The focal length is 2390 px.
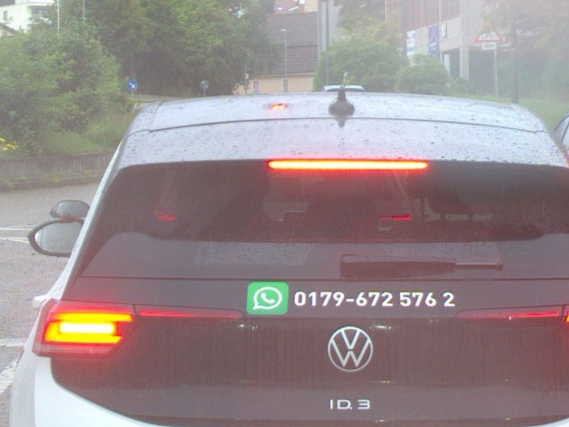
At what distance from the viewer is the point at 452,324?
229 inches

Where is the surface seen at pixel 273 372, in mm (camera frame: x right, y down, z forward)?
(-26, 383, 5806)

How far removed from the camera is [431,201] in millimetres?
5761

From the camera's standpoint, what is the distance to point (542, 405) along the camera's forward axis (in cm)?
584

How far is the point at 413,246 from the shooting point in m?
5.82

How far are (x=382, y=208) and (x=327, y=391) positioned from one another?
46cm

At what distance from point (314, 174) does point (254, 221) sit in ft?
0.63

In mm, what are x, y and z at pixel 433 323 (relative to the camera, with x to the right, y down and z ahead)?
(359, 263, 5765)

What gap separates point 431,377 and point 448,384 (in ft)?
0.20

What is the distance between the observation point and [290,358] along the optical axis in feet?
19.0

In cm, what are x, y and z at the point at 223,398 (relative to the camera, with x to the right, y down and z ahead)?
(-15, 44, 576)

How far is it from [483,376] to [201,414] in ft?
2.25

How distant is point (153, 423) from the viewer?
19.0 feet

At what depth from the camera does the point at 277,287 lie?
230 inches

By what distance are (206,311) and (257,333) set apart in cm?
14

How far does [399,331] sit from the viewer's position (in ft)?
19.0

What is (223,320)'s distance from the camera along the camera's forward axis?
5775mm

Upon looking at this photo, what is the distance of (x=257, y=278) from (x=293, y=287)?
9 centimetres
